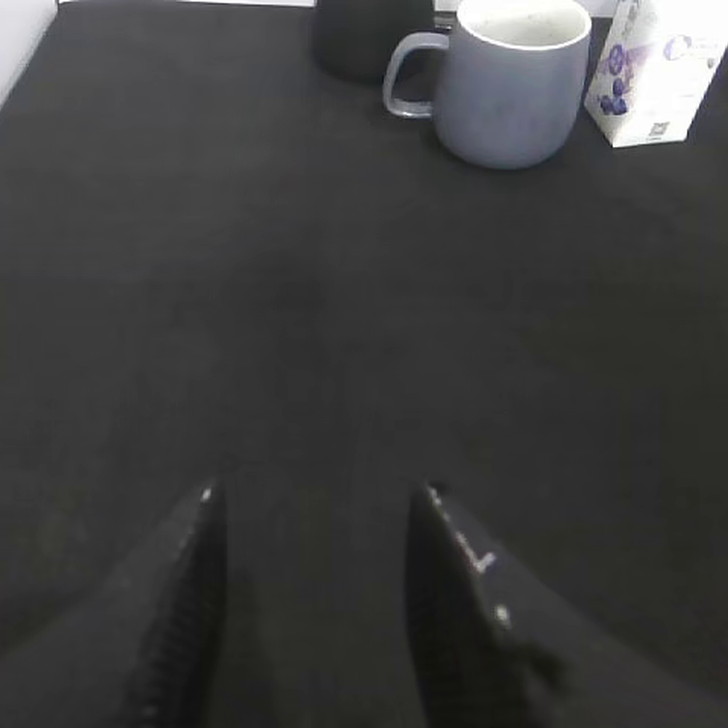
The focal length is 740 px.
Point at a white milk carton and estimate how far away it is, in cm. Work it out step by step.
Position in the image: (666, 44)
Edge pixels: (604, 47), (709, 84)
Size in pixels = √((709 − 604)² + (84 − 47)²) = 111 px
True size ≈ 6.6 cm
Distance from the camera = focal length × true size / size in pixels = 740 × 6.6 / 111 = 44.0 cm
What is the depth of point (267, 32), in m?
0.595
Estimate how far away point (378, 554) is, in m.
0.296
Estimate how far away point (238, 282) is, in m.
0.400
